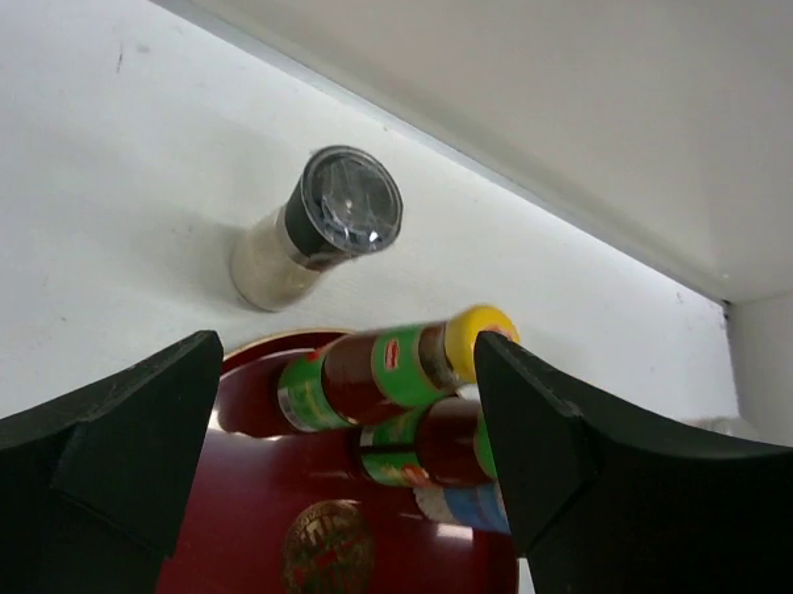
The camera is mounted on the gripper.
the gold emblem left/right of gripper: Left
